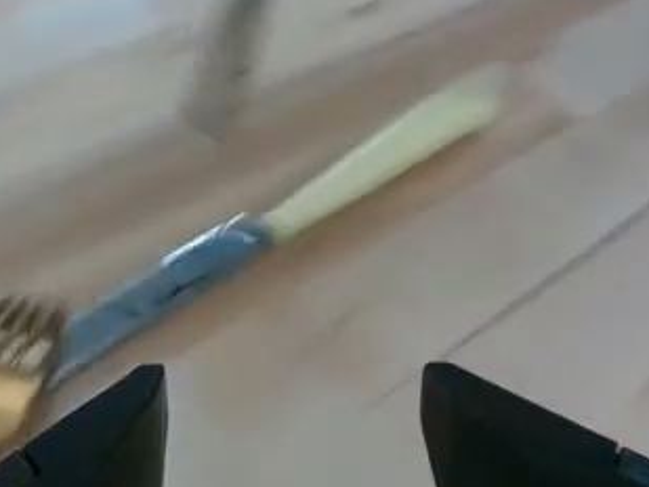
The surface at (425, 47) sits 312 mm from the camera.
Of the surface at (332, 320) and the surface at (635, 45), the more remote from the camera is the surface at (635, 45).
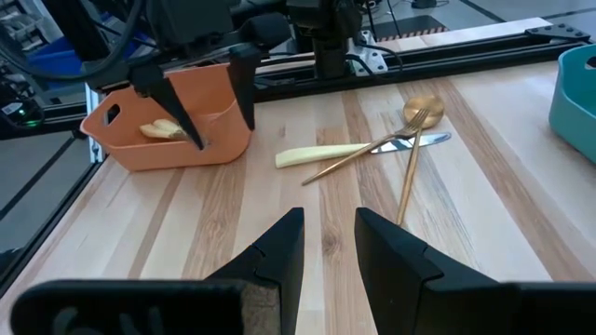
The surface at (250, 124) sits 324 mm from the camera.
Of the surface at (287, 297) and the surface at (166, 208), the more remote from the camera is the surface at (166, 208).
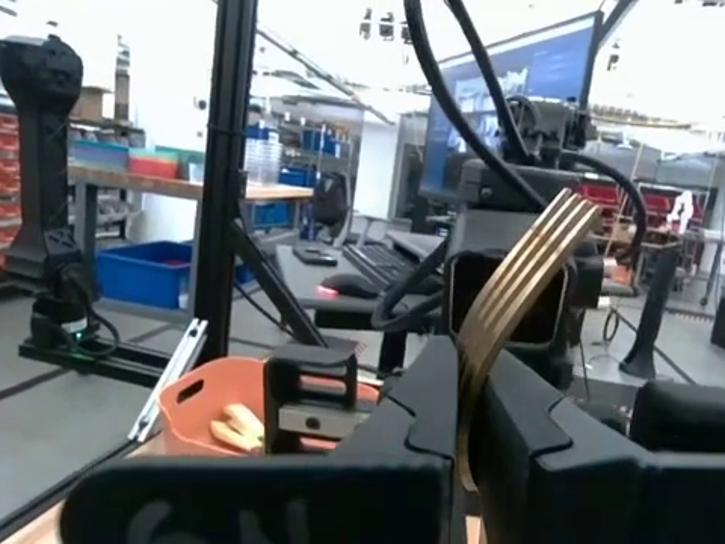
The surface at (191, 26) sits 3678 mm from the camera.
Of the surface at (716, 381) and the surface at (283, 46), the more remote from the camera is the surface at (283, 46).
